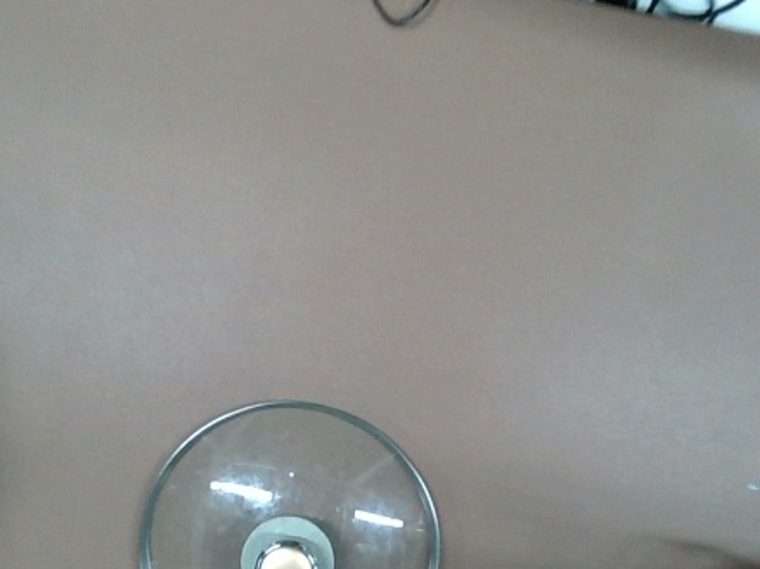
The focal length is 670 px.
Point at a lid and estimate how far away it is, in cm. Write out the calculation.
Pixel: (289, 549)
Edge pixels: (143, 539), (436, 560)
Apparent span = √((436 - 143)² + (560 - 539)²) = 294 px
Physical span ≈ 23.7 cm
Distance from the camera = focal length · physical span / apparent span = 670 · 23.7 / 294 = 54.0 cm
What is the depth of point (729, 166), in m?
0.540
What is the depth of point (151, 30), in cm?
53.6
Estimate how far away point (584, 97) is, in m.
0.539
